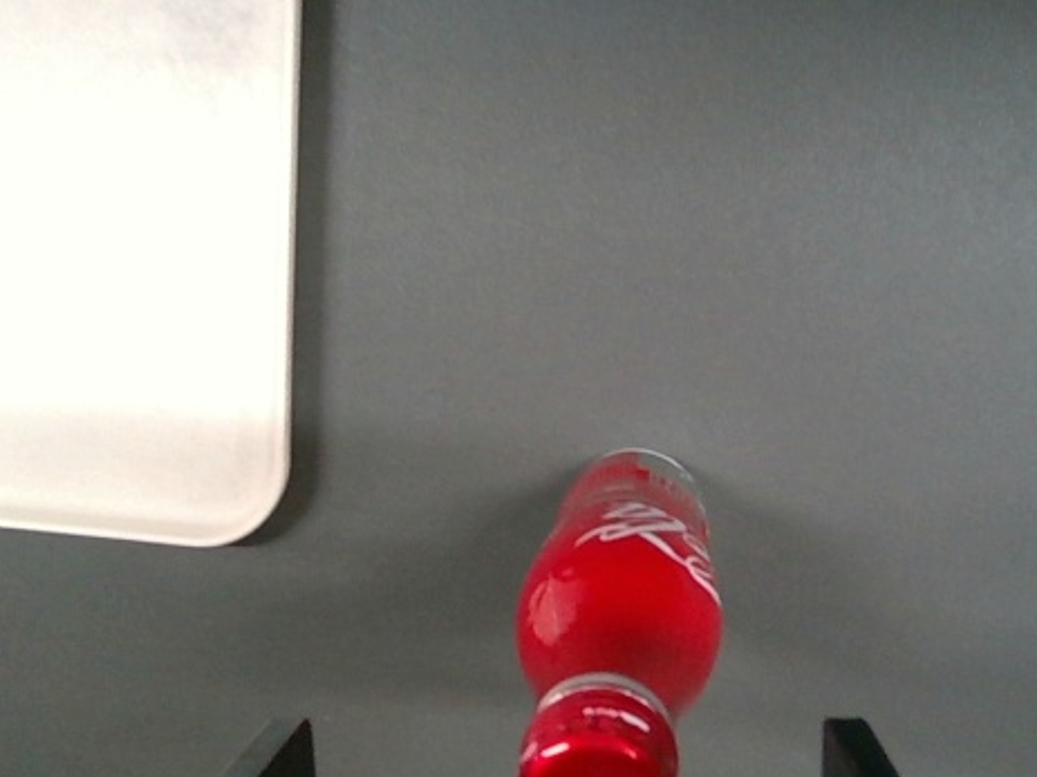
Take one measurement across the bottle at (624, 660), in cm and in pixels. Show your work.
True size ~ 4.5 cm
Edge pixels: (520, 660), (715, 660)
Size in pixels = 715 - 520 = 195 px
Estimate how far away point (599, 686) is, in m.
0.157
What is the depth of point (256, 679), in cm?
34.2
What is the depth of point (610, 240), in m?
0.308
